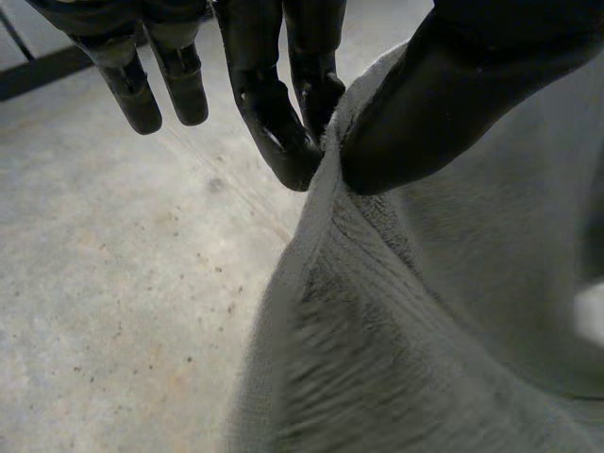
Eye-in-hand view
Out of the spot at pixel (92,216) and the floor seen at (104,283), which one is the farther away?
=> spot at pixel (92,216)
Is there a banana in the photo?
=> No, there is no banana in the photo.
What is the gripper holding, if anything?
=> It is pinching the edge of a grey cloth that looks like a towel.
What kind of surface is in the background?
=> A speckled, concrete-like floor
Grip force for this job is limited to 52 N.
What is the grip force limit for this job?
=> 52 N
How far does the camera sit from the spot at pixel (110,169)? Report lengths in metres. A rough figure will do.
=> 0.89
